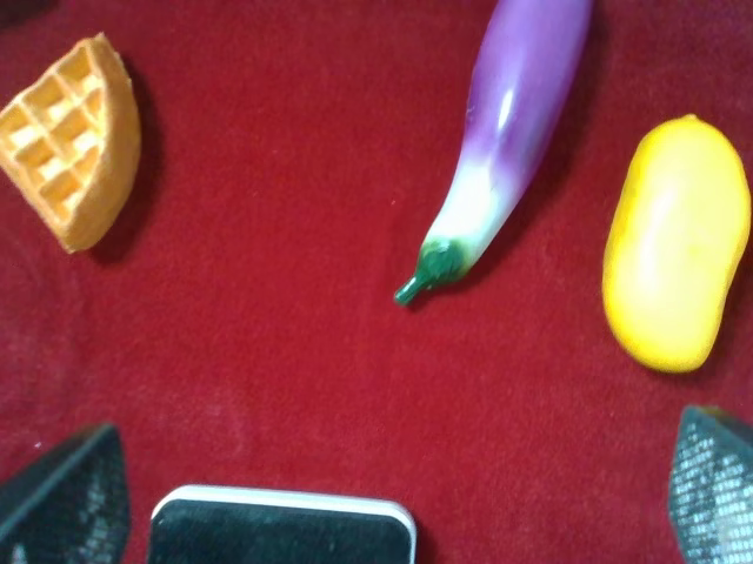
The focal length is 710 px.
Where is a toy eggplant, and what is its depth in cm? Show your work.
Position in the image: (534, 38)
Edges: (463, 140), (538, 166)
Size in the image = √((538 - 463)² + (166 - 140)²) = 79 px
True size ≈ 4.0 cm
Distance from the camera = focal length · true size / size in the image = 710 · 4.0 / 79 = 35.9 cm
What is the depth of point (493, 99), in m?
0.35
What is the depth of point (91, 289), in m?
0.39
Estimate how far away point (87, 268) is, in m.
0.39
